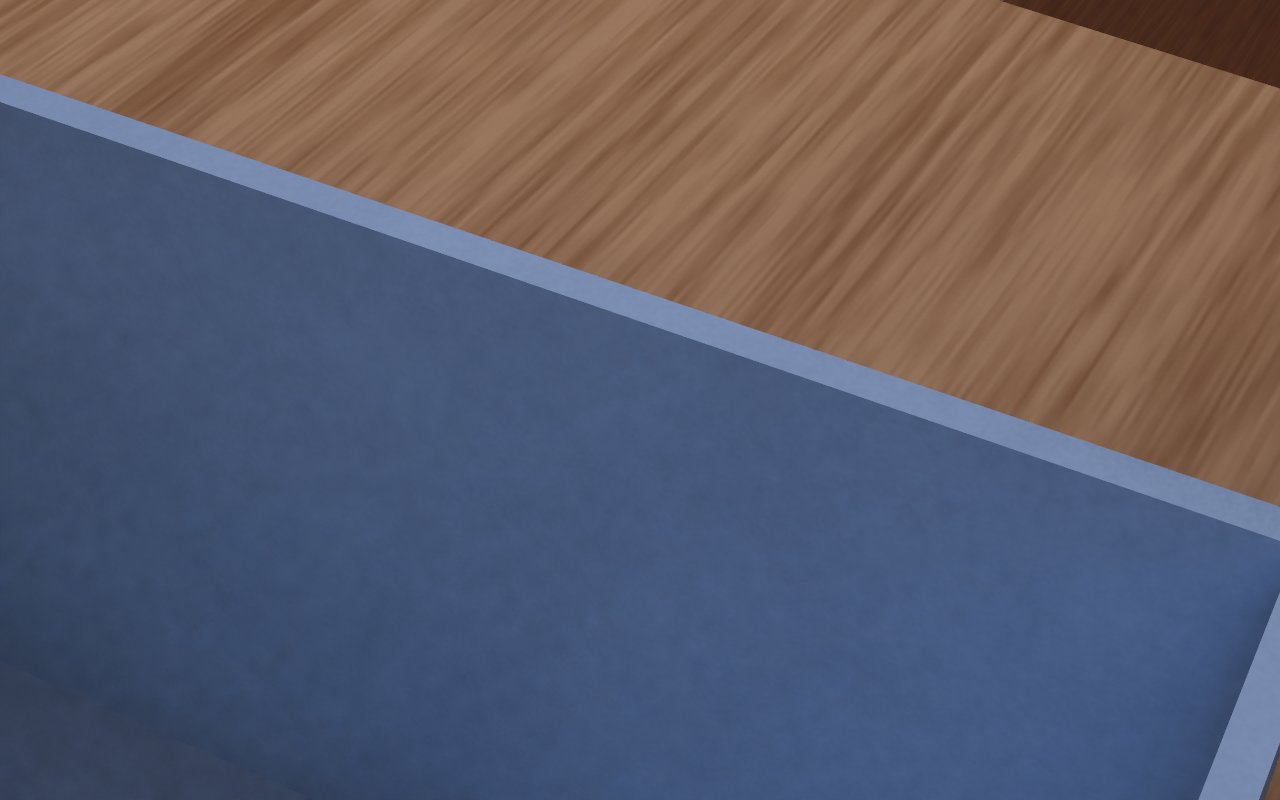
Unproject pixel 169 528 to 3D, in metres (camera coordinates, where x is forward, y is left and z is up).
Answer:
(0.315, 0.067, -0.018)

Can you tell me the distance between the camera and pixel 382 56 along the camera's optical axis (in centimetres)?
50.0

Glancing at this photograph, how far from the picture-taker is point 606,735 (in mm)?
297

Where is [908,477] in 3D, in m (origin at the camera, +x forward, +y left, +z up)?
(0.243, -0.029, -0.008)

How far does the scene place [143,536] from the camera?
319 mm

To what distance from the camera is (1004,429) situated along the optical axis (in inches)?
9.27

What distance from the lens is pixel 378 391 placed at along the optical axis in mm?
275

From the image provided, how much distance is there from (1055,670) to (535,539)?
68mm

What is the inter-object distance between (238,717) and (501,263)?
0.375 ft

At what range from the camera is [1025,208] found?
464mm

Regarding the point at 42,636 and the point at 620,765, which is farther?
the point at 42,636

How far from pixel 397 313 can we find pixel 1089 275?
0.719 feet

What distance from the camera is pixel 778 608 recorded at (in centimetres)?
26.6

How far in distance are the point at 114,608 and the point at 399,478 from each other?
0.241ft

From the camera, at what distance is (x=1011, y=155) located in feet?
1.57

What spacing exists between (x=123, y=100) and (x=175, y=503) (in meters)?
0.20

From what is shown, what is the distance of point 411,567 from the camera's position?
0.29m

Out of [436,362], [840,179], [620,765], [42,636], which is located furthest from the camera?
[840,179]

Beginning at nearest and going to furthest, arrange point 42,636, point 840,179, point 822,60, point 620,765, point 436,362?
point 436,362 → point 620,765 → point 42,636 → point 840,179 → point 822,60

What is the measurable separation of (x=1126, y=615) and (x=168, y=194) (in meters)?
0.12

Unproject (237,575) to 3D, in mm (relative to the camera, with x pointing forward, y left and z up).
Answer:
(314, 57, -25)

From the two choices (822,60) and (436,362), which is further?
(822,60)
